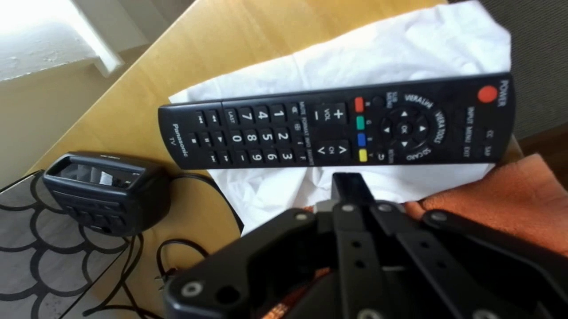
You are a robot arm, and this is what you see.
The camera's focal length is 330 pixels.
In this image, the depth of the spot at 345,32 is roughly 18.5 cm.
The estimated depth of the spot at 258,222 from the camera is 26.0 cm.
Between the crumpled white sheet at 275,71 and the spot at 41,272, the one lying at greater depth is the spot at 41,272.
